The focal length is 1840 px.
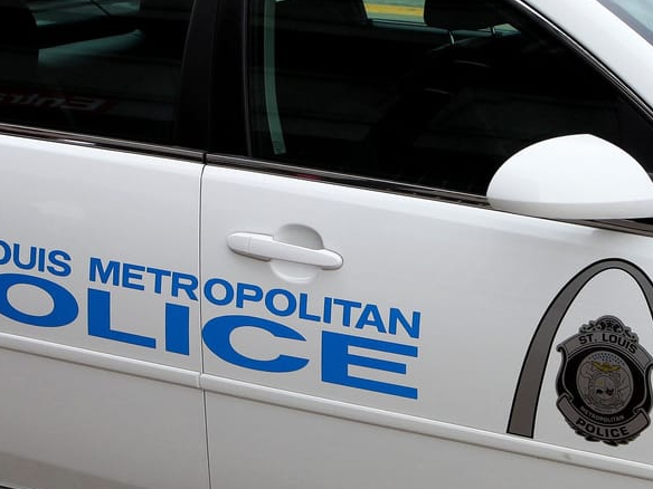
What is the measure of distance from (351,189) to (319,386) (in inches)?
14.7

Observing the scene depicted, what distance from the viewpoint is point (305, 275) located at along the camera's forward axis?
342cm

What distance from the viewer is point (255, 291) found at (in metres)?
3.48

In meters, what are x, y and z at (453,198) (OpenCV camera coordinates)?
(0.23, -0.08, 3.33)

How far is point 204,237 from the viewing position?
11.6ft

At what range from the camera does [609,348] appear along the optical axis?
311 cm

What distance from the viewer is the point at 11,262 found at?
3821 mm

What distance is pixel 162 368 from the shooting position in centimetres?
363

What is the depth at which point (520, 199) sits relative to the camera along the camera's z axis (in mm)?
3027

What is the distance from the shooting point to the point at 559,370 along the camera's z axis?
3.16m

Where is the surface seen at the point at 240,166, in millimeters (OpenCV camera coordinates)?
(-166, -152, 3575)

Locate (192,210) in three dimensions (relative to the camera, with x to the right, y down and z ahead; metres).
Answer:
(-0.26, -0.07, 3.57)

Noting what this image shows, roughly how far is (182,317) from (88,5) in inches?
30.2

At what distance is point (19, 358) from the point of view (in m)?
3.86

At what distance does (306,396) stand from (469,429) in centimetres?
34

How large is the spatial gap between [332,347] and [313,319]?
0.21ft

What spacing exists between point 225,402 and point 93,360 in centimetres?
33

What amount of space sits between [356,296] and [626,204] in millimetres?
599
